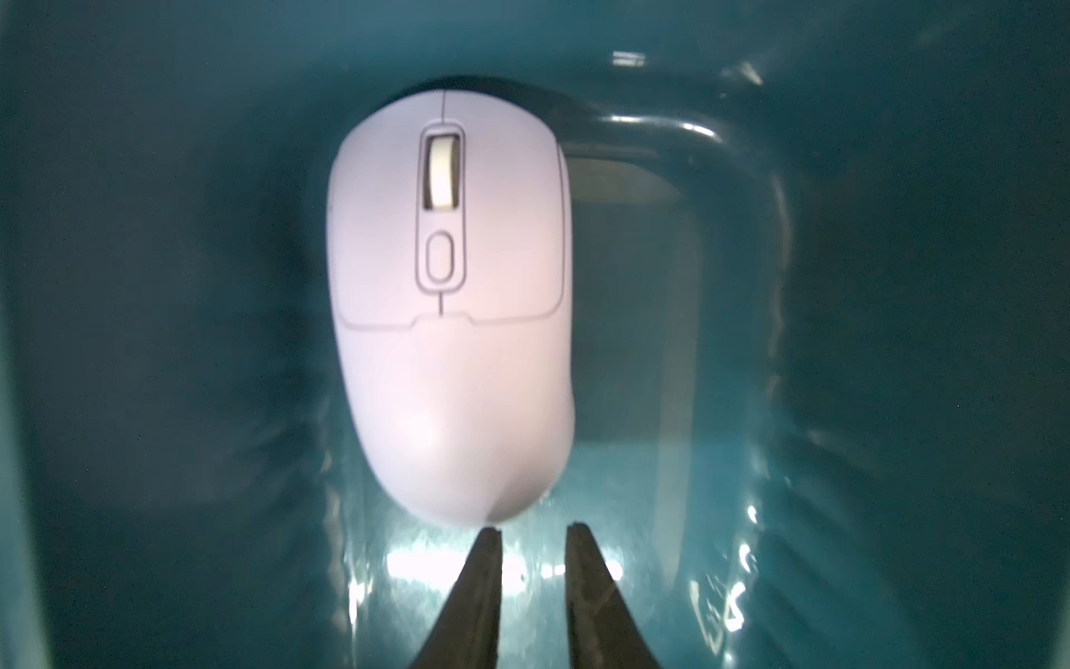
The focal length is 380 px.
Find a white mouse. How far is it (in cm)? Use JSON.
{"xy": [447, 198], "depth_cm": 7.3}
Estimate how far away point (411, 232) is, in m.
0.073
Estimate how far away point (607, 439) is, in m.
0.120
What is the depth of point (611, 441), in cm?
12.1
